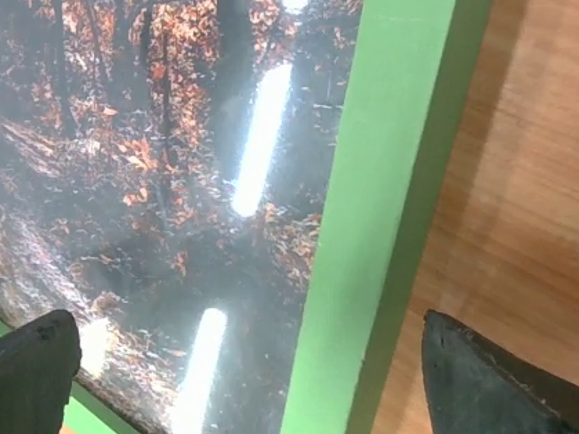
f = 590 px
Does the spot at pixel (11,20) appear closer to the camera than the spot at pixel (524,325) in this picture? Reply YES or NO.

NO

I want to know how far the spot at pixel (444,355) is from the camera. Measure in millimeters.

126mm

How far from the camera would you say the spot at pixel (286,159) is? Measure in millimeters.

165mm

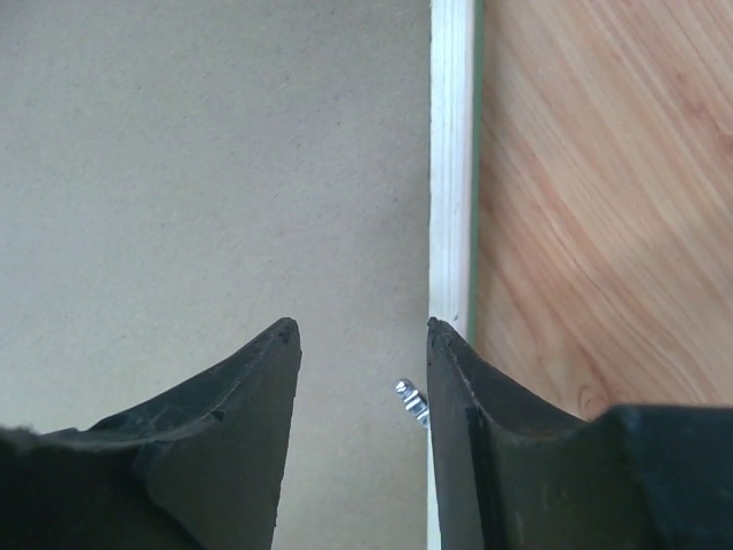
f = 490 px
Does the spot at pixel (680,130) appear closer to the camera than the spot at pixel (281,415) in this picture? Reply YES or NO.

NO

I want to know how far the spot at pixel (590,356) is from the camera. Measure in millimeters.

188mm

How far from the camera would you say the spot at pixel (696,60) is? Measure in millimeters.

156mm

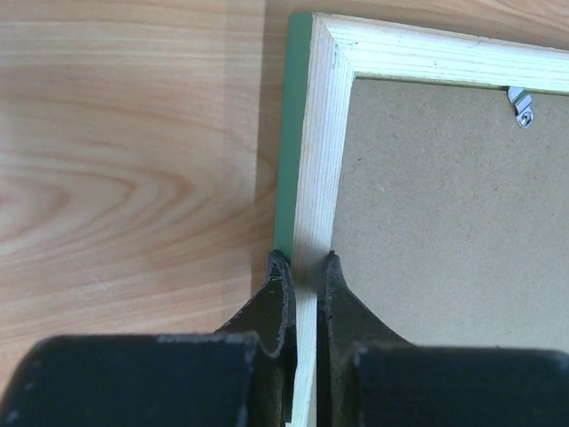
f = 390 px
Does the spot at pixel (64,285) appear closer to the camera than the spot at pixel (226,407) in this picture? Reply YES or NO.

NO

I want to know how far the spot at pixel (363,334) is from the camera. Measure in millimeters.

75mm

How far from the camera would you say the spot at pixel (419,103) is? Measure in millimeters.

144mm

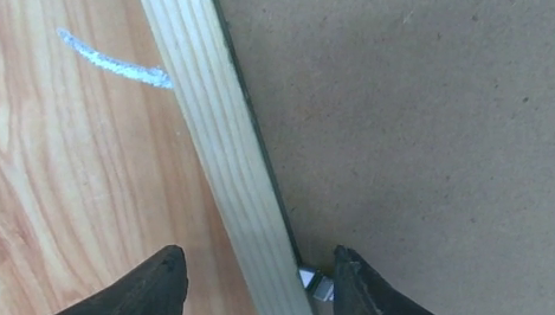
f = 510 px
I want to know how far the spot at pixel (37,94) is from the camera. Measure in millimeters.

137mm

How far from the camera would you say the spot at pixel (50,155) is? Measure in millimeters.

143mm

